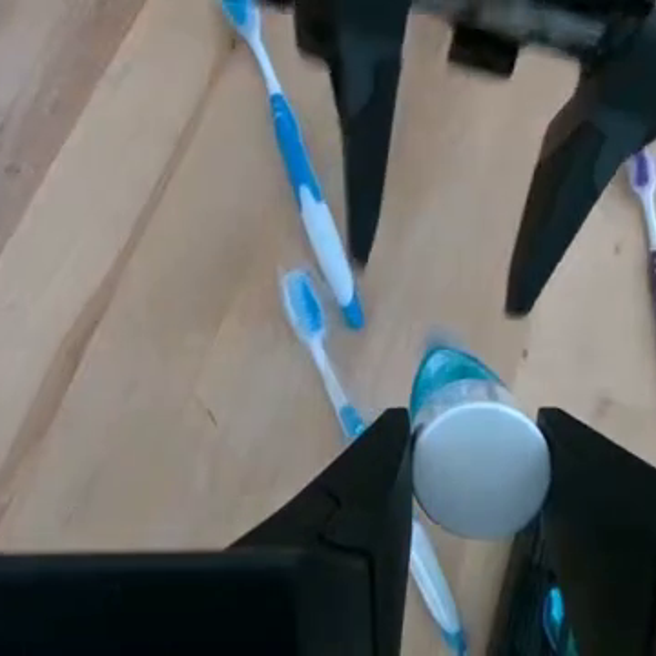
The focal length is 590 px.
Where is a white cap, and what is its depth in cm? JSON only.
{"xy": [478, 449], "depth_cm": 9.0}
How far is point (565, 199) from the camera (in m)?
0.151
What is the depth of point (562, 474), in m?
0.085
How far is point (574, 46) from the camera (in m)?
0.165
